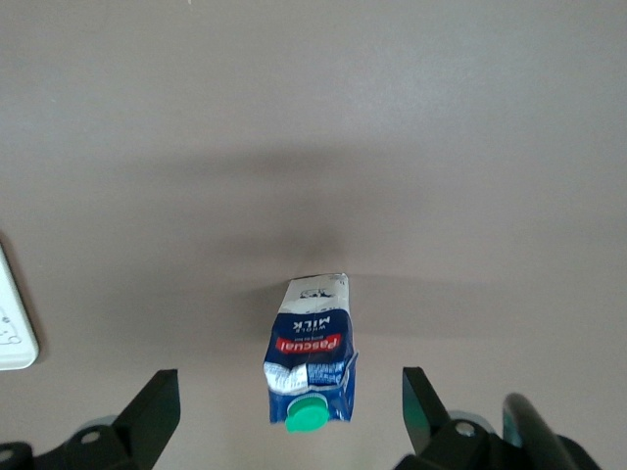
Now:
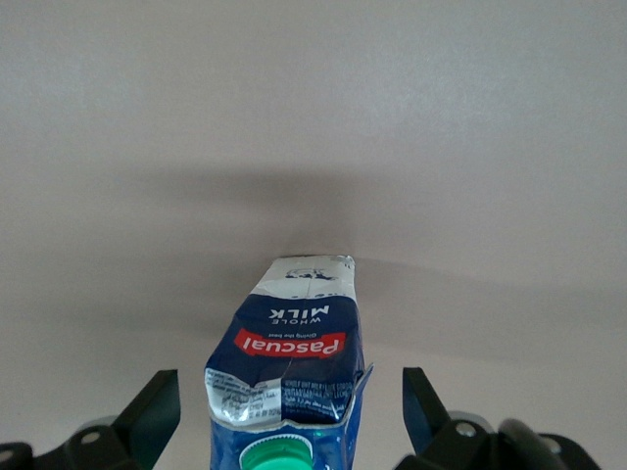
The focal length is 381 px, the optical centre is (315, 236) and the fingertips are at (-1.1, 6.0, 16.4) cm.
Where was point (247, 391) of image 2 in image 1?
[288, 372]
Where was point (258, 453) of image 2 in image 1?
[297, 406]
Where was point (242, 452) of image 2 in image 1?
[288, 406]
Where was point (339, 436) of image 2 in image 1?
[340, 393]
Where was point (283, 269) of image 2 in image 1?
[297, 291]
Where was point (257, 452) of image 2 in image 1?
[296, 405]
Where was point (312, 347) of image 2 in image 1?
[321, 344]
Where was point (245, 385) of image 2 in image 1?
[286, 369]
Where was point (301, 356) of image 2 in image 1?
[315, 351]
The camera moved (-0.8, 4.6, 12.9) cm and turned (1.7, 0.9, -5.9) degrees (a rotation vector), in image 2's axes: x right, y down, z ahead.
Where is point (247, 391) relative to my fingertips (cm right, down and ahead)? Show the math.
Same point in image 1: (288, 372)
Lens distortion: small
Corrected for the turn = (288, 372) rotated by (-1.7, -0.9, 5.9) degrees = (267, 381)
Disparity in x = 267 - 247 = 20 px
Pixels from centre = 267 - 315 = -48 px
Depth = (focal length · move right - pixels from centre · move ahead) / disparity = (381 · (-0.8) - (-48) · 12.9) / 20 = (-304.8 - (-619.2)) / 20 = 314.4 / 20 = 15.7 cm
Right of the camera = (x - centre x) · depth / focal length = (247 - 315) · 15.7 / 381 = -2.8 cm
Down from the camera = (y - centre y) · depth / focal length = (391 - 236) · 15.7 / 381 = 6.4 cm
From the fingertips = (right, down, depth) - fingertips = (-2.8, 6.4, 15.7) - (-1.1, 6.0, 16.4) = (-1.7, 0.4, -0.7) cm
Between the fingers? yes
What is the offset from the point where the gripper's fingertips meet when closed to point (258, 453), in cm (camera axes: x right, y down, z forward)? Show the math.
Same point in image 1: (297, 406)
Lens distortion: small
Corrected for the turn = (297, 406) rotated by (-1.7, -0.9, 5.9) degrees = (272, 417)
Disparity in y = 417 - 453 = -36 px
Pixels from centre = 417 - 236 = 181 px
Depth = (focal length · move down - pixels from centre · move ahead) / disparity = (381 · 4.6 - 181 · 12.9) / (-36) = (1752.6 - 2334.9) / (-36) = -582.3 / (-36) = 16.2 cm
Right of the camera ≈ -2.5 cm
Down from the camera ≈ 9.4 cm
From the fingertips = (right, down, depth) - fingertips = (-2.5, 9.4, 16.2) - (-1.1, 6.0, 16.4) = (-1.4, 3.4, -0.2) cm
Between the fingers? no
